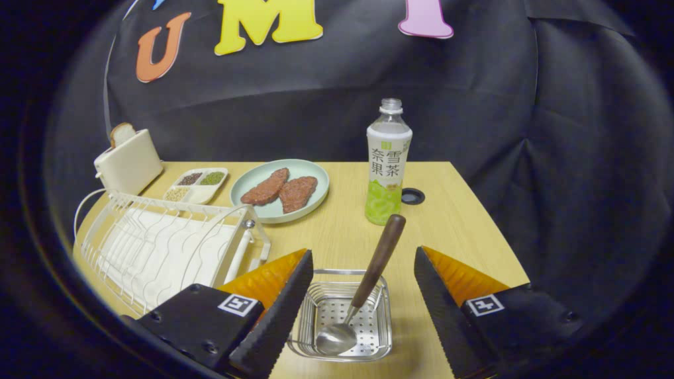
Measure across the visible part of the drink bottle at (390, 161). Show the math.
Physical size: about 4.6 cm
Endpoints: (369, 161), (405, 162)
Apparent size = sqrt((405 - 369)^2 + (162 - 161)^2) = 36 px
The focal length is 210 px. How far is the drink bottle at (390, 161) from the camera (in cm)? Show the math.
Depth = focal length * physical size / apparent size = 210 * 4.6 / 36 = 26.8 cm
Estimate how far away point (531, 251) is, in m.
0.55
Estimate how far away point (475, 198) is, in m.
0.38
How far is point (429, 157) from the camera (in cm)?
64.4
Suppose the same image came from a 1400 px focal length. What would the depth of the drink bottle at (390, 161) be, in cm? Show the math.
Depth = focal length * physical size / apparent size = 1400 * 4.6 / 36 = 178.9 cm
